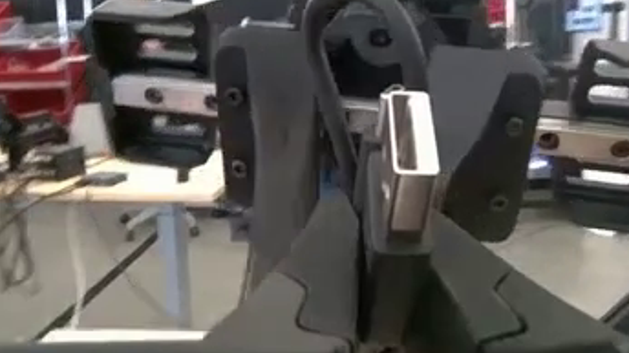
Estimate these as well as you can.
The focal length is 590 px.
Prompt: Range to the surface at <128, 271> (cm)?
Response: I'd say 301.5 centimeters.

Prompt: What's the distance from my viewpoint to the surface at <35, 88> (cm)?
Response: Roughly 433.2 centimeters from the viewpoint.

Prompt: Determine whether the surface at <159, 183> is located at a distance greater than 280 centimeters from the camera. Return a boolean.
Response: false

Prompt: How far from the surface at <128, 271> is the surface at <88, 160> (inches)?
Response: ~41.3 inches

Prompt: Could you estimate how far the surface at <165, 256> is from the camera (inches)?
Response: Approximately 84.9 inches.

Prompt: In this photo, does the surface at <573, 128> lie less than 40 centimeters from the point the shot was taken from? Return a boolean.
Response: true

